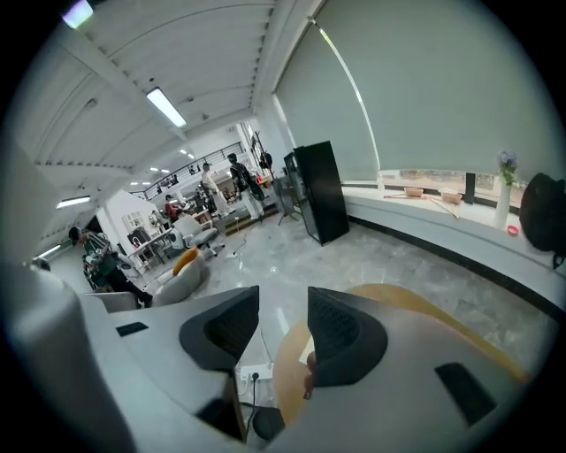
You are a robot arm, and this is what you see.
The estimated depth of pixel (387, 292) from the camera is 13.3 in.
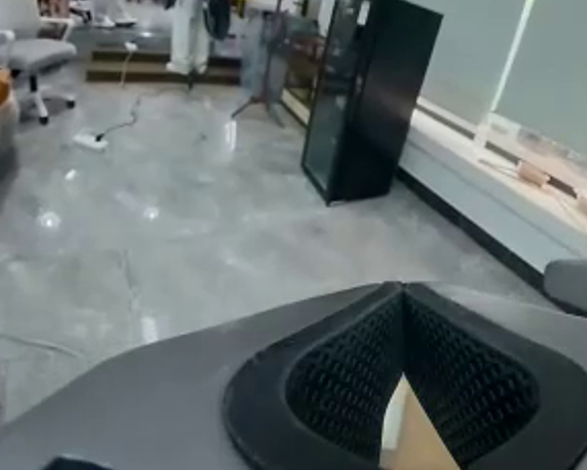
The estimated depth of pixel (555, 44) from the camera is 33.9 in.
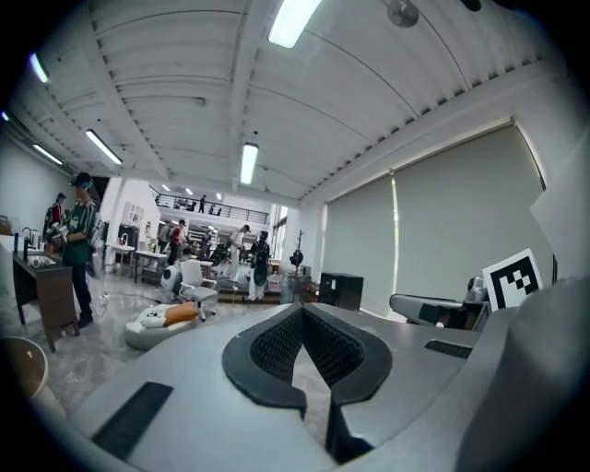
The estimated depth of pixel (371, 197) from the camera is 80.2 in.
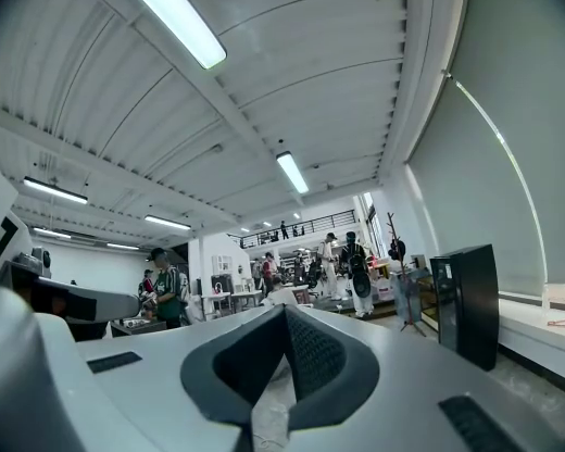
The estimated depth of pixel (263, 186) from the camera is 123.4 in.
